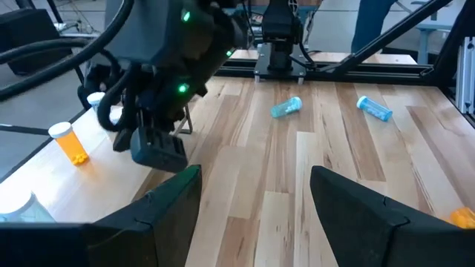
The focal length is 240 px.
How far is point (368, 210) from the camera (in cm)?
6.8
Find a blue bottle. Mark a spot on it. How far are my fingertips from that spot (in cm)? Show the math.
Where the fingertips would meet: at (261, 177), depth ≈ 11.0 cm
Blue bottle: at (365, 104), depth ≈ 47.9 cm
Forward = object depth − fingertip depth = 47.9 − 11.0 = 36.9 cm
Right of the fingertips ≈ 24.3 cm
Down from the fingertips ≈ -8.2 cm
Straight-line distance = √(forward² + right² + down²) = √(36.9² + 24.3² + (-8.2)²) = 44.9 cm
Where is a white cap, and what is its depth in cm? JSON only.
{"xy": [61, 128], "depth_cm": 31.6}
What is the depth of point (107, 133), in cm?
39.3
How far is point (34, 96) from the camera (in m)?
2.38
